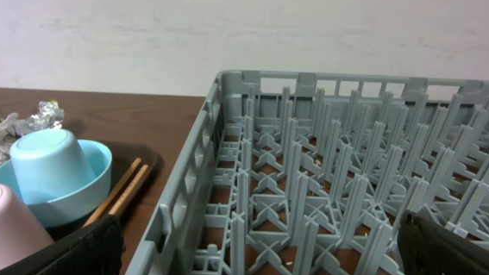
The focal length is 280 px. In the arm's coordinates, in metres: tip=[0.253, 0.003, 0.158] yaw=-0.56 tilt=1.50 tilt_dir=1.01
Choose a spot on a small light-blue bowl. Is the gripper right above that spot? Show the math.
Small light-blue bowl: pixel (59, 211)
Where the gripper would land: below the picture
Error right in the picture ≈ -0.197 m
Error up in the picture ≈ 0.139 m
Picture right, in the arm's axes = (cos(yaw), sin(yaw)) = (cos(-0.56), sin(-0.56)) = (0.847, -0.531)
Picture up, in the arm's axes = (-sin(yaw), cos(yaw)) = (0.531, 0.847)
Move = error right × picture right + error up × picture up = -0.197 × (0.847, -0.531) + 0.139 × (0.531, 0.847) = (-0.093, 0.222) m
Goal = tip + move = (0.253, 0.003) + (-0.093, 0.222) = (0.160, 0.225) m
Length of the move = √((-0.093)² + 0.222²) = 0.241 m
Lined up (within 0.02 m)? 0.241 ≥ 0.02, so no
